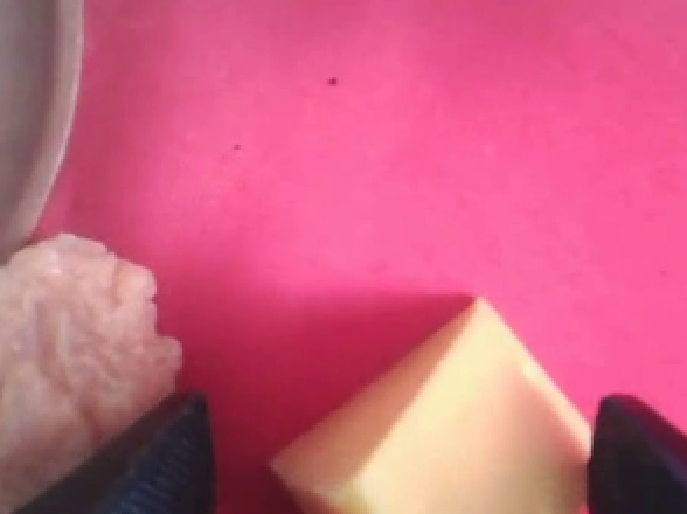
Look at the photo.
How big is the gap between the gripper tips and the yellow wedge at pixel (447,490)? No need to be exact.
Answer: 2 cm.
